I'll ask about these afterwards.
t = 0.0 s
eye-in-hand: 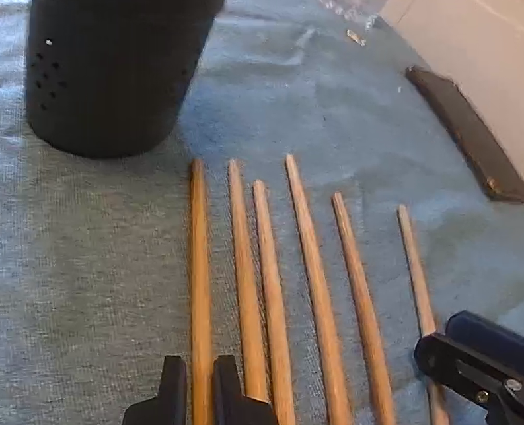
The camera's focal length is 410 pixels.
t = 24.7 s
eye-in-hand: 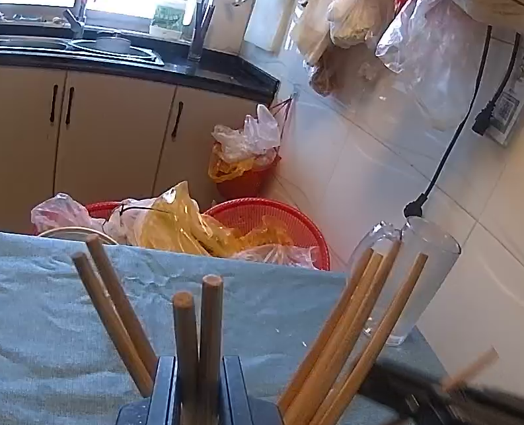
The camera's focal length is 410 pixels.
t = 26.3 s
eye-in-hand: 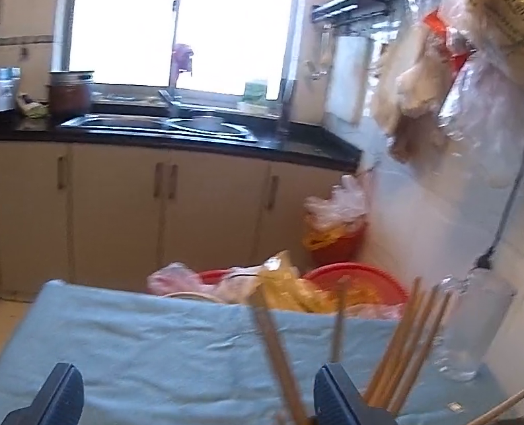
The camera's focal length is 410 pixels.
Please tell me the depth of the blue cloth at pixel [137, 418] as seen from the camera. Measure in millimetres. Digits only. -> 356
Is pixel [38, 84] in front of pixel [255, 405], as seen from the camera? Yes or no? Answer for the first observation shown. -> no
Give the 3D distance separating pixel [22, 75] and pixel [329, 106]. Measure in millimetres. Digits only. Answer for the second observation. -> 946
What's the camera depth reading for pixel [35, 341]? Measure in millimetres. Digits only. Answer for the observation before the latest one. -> 304
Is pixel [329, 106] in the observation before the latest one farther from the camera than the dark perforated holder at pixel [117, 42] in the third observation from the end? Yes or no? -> yes
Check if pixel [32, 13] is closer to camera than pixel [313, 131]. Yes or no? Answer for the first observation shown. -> yes
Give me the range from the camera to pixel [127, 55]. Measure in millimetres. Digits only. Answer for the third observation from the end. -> 126
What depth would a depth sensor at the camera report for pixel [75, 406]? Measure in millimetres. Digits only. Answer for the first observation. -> 101
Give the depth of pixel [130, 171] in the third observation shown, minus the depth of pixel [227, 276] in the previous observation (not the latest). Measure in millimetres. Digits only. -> 923
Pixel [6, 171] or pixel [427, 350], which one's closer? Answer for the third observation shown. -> pixel [427, 350]
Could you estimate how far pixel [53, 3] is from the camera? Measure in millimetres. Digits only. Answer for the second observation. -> 1511
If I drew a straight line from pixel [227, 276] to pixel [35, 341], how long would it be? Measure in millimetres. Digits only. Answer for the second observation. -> 249
